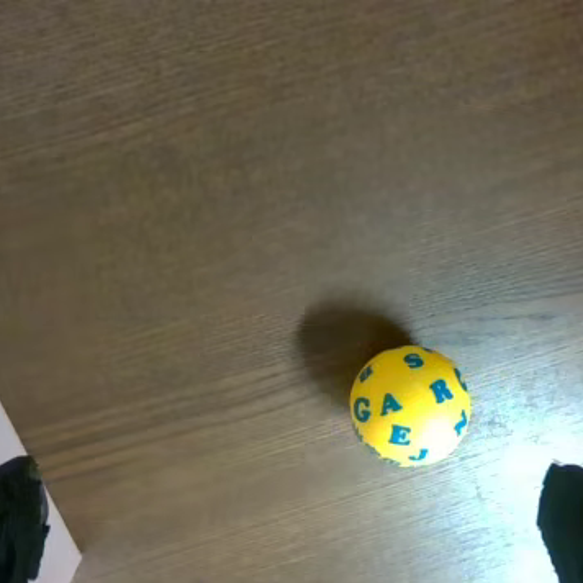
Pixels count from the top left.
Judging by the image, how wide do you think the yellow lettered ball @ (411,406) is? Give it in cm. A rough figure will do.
That'd be about 6 centimetres.

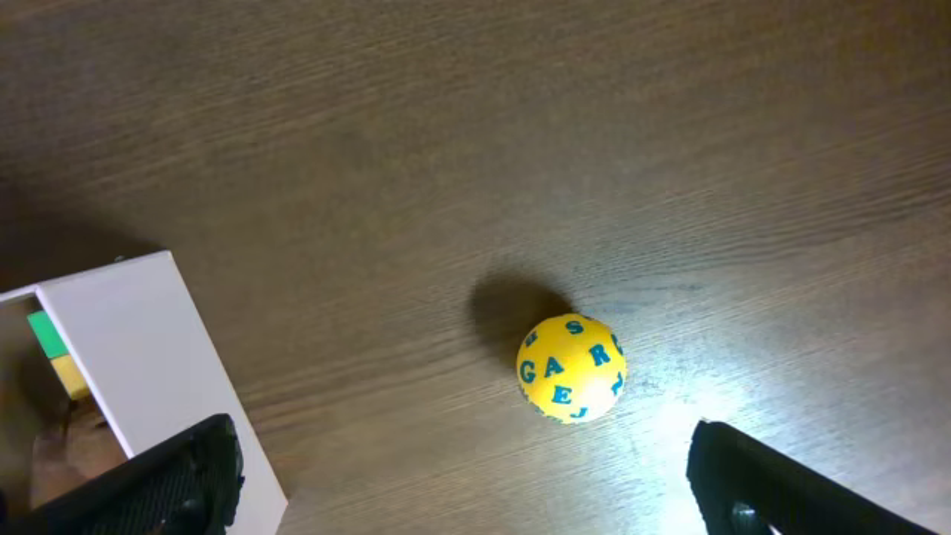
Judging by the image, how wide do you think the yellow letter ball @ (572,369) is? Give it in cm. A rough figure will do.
That'd be about 6 centimetres.

